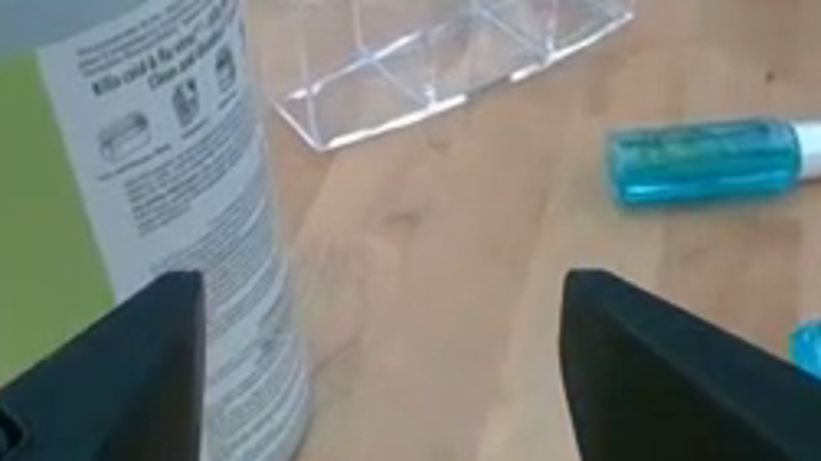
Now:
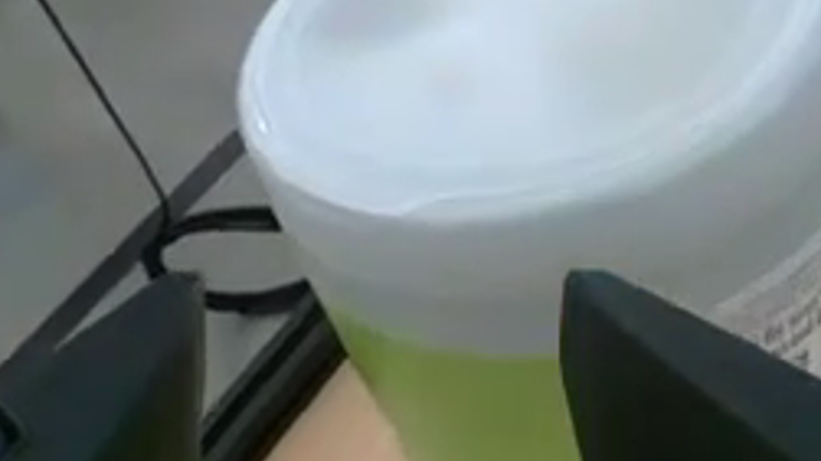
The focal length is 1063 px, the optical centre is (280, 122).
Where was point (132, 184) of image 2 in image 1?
out of view
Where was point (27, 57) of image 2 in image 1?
out of view
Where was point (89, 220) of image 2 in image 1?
out of view
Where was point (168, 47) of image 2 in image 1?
out of view
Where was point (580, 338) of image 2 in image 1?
on the gripper
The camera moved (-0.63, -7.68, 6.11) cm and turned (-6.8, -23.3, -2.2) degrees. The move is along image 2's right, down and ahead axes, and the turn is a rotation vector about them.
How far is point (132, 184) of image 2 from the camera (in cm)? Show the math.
In image 1: out of view, so can't triangulate
Depth: about 198.6 cm
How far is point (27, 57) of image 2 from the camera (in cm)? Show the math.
In image 1: out of view, so can't triangulate
Depth: about 253.1 cm
